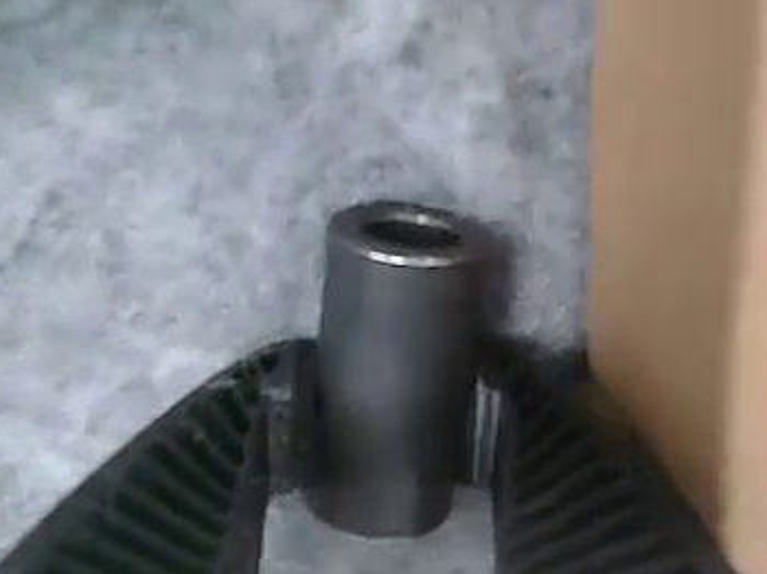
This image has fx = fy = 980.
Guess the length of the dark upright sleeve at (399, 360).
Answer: Approximately 0.039 metres
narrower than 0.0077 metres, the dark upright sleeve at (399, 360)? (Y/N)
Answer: N
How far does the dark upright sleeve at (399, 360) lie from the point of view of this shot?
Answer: Approximately 0.109 metres
